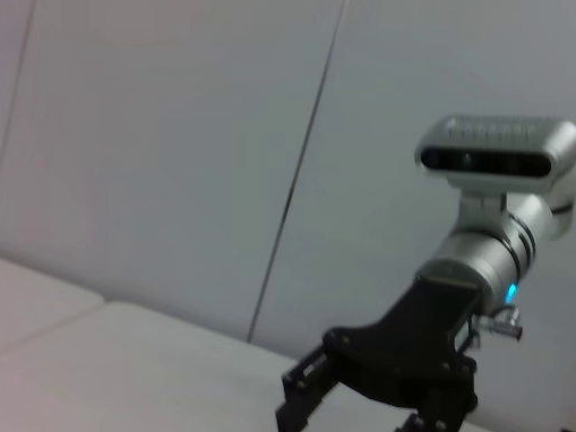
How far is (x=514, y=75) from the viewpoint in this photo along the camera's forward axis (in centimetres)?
79.0

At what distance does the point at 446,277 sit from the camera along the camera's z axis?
18.52 inches

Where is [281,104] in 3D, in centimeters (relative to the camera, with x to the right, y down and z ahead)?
(-0.8, -13.8, 85.4)

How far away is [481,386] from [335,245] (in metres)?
0.245

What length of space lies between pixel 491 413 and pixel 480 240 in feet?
1.380

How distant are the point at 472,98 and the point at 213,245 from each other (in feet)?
1.207

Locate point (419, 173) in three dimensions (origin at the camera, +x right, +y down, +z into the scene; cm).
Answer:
(15.7, -5.1, 82.4)

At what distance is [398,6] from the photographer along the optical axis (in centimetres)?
81.1

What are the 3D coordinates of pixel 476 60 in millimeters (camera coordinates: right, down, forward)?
(217, -179, 797)

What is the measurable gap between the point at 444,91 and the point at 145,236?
1.384 feet

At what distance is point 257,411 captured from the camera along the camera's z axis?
691 millimetres

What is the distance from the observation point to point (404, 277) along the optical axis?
2.767ft

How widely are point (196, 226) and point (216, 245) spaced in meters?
0.037

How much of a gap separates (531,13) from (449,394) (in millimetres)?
547

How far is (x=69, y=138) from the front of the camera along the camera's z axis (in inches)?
36.12

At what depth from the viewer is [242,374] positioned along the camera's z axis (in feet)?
2.516

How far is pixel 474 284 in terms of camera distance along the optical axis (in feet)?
1.505

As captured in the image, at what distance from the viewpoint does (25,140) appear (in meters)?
0.931
